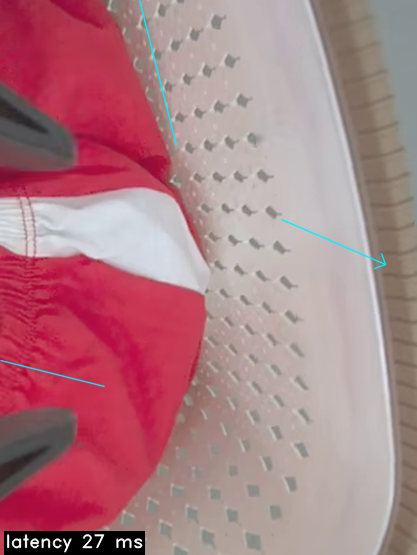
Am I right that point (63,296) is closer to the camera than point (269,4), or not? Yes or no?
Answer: no
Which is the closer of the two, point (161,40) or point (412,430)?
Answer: point (412,430)
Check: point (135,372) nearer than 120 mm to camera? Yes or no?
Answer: no
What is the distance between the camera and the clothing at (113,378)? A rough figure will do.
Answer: 212 mm
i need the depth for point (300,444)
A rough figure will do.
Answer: 222 mm
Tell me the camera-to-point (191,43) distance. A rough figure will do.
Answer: 203 mm
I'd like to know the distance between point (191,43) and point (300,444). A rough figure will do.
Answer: 143 mm
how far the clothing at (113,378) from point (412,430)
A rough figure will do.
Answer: 97 mm
